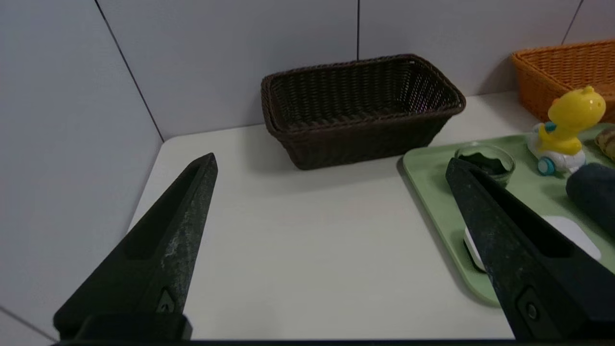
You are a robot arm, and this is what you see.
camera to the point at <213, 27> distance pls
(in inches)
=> 20.6 inches
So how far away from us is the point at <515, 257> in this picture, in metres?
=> 0.080 metres
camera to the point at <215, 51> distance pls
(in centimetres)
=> 54.9 centimetres
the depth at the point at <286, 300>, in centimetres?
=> 33.2 centimetres
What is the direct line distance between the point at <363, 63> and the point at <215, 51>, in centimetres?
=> 27.0 centimetres
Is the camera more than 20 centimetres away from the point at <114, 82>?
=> Yes
